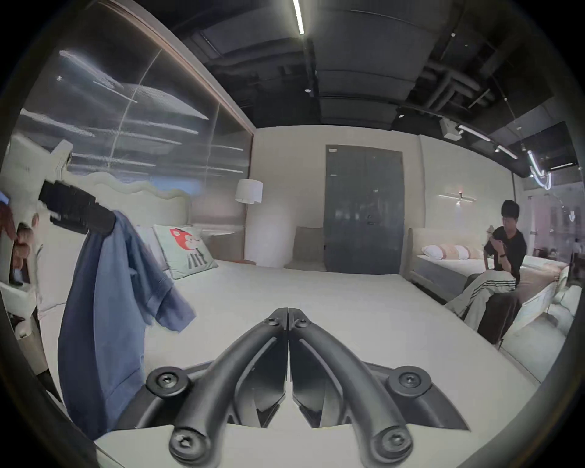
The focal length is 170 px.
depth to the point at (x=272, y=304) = 0.72 meters.
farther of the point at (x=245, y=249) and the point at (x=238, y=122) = The point at (x=245, y=249).
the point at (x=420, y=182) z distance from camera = 2.51 meters.
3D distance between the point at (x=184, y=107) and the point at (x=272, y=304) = 2.03 meters.
